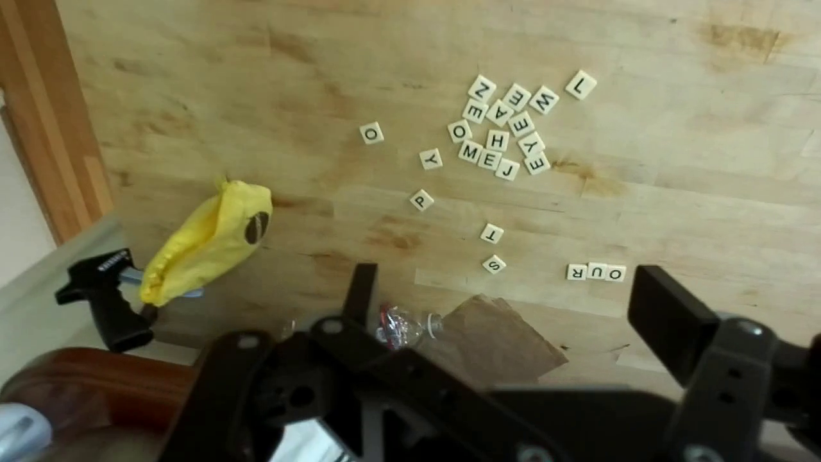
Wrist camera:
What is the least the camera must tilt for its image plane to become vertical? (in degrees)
Approx. 56°.
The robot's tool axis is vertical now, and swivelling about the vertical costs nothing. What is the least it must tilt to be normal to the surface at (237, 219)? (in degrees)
Approx. 57°.
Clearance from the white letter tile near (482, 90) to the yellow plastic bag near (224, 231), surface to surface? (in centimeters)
Approx. 22.3 centimetres.
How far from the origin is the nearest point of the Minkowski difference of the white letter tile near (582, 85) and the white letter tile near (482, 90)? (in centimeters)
Approx. 5.8 centimetres.
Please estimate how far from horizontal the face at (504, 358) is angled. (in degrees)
Approx. 21°.
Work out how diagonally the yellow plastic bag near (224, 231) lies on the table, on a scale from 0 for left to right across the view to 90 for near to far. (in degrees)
Approx. 45°.
